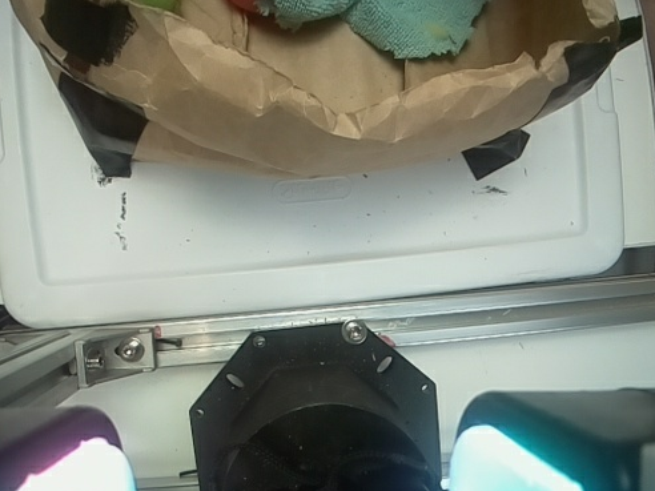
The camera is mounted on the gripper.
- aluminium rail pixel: x=402, y=321
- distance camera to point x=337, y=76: 11.6 inches.
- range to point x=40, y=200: 10.2 inches.
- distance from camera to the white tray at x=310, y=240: 11.1 inches.
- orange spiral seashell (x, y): Not visible.
